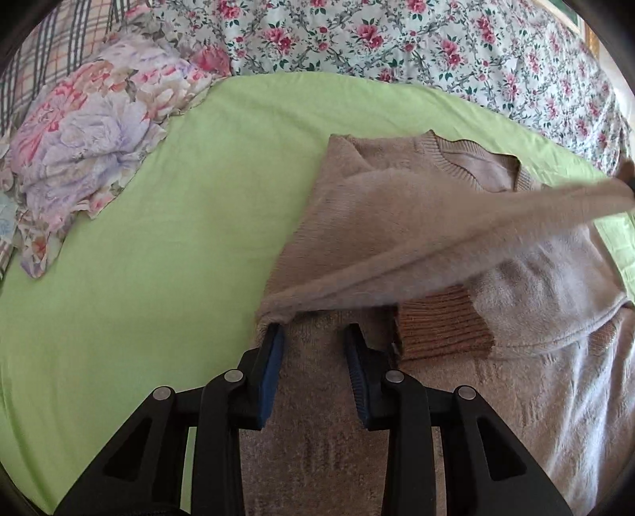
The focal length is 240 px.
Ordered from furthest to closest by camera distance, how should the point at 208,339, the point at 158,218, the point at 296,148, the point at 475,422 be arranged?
the point at 296,148
the point at 158,218
the point at 208,339
the point at 475,422

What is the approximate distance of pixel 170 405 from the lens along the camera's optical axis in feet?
0.197

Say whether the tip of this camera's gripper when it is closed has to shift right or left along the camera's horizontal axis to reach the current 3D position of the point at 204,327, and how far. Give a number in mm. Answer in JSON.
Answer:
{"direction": "left", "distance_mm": 64}

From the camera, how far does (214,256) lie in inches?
6.44

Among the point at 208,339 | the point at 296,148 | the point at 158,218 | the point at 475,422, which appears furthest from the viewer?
the point at 296,148

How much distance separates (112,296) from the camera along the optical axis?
0.451 feet

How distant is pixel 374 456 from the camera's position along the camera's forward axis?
0.297 feet

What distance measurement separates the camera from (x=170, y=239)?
172mm

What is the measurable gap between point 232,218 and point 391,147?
174 millimetres

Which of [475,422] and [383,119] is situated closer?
[475,422]

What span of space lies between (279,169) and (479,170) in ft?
0.767

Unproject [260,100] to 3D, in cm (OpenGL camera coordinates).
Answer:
(-7.4, 23.4, -28.3)

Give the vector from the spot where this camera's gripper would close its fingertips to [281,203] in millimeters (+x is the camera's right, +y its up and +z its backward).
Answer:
(-25, 86, -64)

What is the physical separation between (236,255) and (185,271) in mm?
39

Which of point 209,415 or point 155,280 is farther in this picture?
point 155,280

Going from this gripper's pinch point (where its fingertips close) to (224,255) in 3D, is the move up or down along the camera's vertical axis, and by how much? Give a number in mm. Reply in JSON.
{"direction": "up", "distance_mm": 42}

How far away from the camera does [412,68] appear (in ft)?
0.955

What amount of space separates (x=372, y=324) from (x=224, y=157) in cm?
21.7

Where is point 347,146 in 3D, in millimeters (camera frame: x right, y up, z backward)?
(33, 113, -211)

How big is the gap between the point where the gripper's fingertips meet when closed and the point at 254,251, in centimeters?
7.1

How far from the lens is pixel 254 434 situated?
0.098 meters

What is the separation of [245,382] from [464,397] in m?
0.074

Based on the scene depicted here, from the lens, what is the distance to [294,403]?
10.9 cm

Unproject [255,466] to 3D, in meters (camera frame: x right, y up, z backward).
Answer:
(-0.028, -0.097, -0.088)

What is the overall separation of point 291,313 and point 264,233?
0.254 feet

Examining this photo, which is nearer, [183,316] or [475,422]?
[475,422]

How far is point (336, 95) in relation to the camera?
0.948ft
